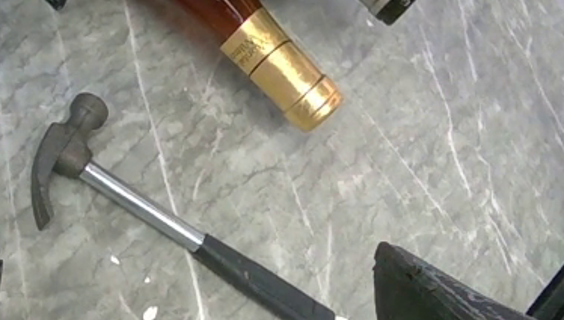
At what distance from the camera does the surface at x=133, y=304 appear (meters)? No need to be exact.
roughly 0.28 meters
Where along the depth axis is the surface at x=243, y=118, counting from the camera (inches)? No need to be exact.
roughly 14 inches
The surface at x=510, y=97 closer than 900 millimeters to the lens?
yep
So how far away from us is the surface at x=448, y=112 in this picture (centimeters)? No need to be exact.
roughly 47 centimeters
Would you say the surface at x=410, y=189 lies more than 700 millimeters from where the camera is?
nope
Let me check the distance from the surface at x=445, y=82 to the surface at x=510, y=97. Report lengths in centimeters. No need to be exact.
roughly 7 centimeters
